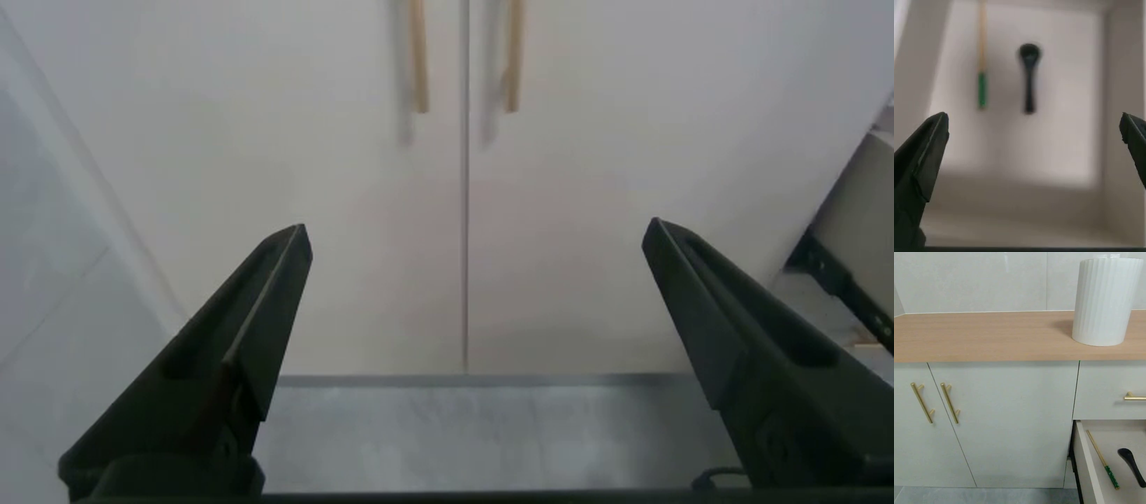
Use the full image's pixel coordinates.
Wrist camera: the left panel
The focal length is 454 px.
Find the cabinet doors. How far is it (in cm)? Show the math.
Location: (601, 211)
Opposite edges: (471, 188), (830, 188)
Apparent size = 830 - 471 = 359 px
Physical size ~ 39.3 cm
Depth = focal length * physical size / apparent size = 454 * 39.3 / 359 = 49.7 cm
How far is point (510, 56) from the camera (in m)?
0.378
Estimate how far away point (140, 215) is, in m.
0.504
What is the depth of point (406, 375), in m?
0.728
